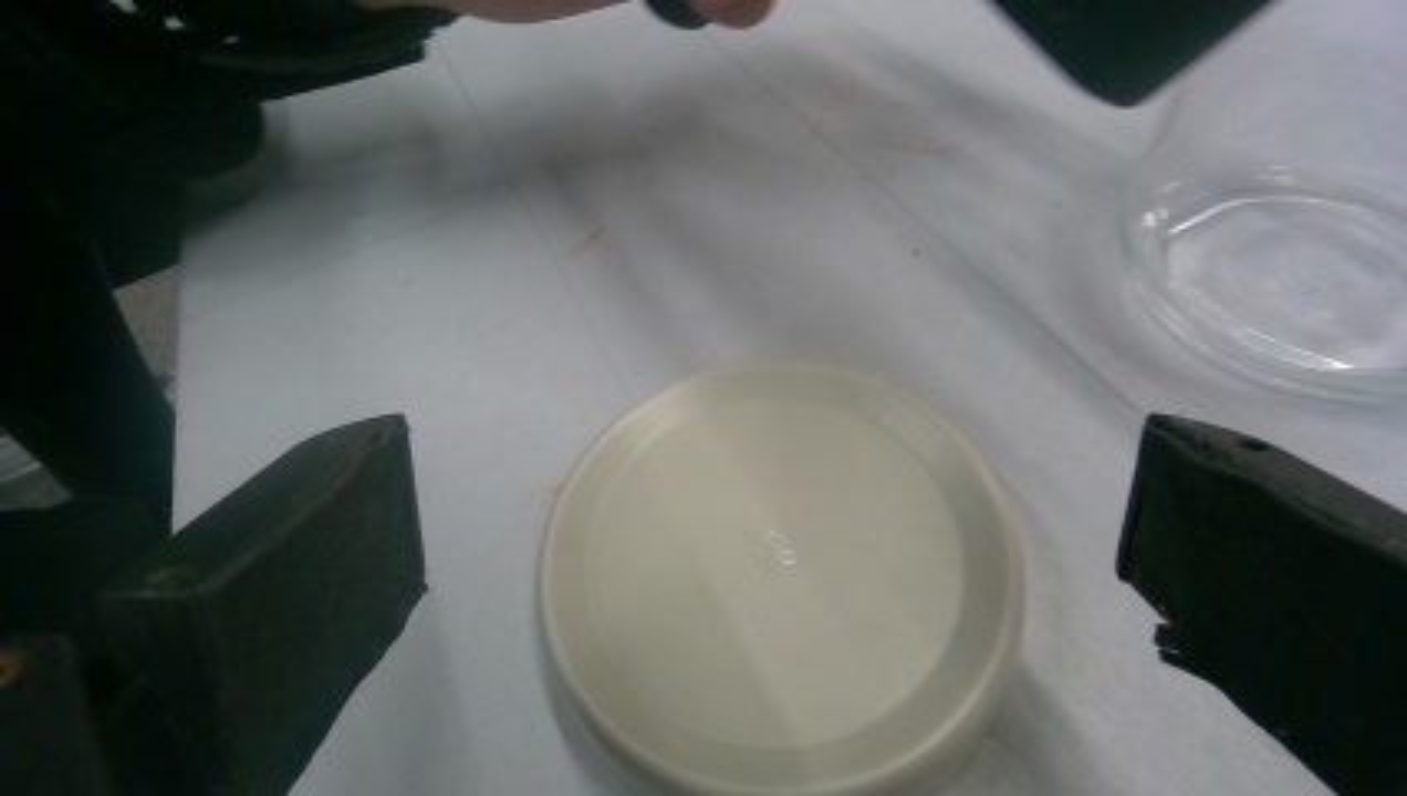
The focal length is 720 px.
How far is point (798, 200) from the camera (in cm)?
20.8
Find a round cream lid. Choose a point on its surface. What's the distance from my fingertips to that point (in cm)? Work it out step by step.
Where the fingertips would meet: pixel (759, 439), depth ≈ 11.2 cm
Round cream lid: pixel (774, 575), depth ≈ 11.9 cm
Ahead = object depth - fingertip depth = 11.9 - 11.2 = 0.7 cm
Right of the fingertips ≈ 0.3 cm
Down from the fingertips ≈ 2.3 cm
Total distance = √(ahead² + right² + down²) = √(0.7² + 0.3² + 2.3²) = 2.4 cm
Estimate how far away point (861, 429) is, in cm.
13.5
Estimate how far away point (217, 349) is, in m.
0.20
